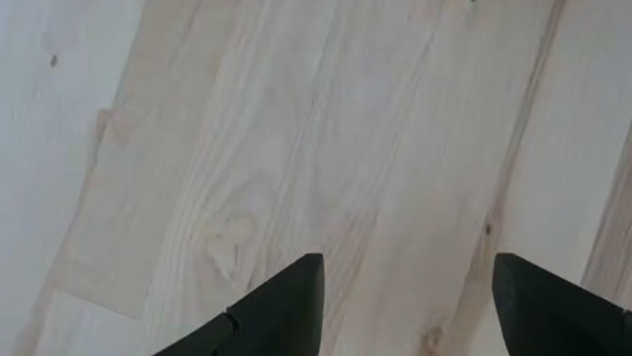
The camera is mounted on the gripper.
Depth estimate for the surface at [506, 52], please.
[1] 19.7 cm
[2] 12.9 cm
1
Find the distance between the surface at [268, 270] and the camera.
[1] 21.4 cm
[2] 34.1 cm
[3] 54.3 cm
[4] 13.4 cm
1
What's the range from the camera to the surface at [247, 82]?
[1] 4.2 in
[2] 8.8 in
2
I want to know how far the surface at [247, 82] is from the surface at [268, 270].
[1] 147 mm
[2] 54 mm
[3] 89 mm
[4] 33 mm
3
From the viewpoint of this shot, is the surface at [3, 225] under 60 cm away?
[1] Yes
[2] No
1
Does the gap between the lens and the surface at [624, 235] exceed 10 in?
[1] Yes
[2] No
2
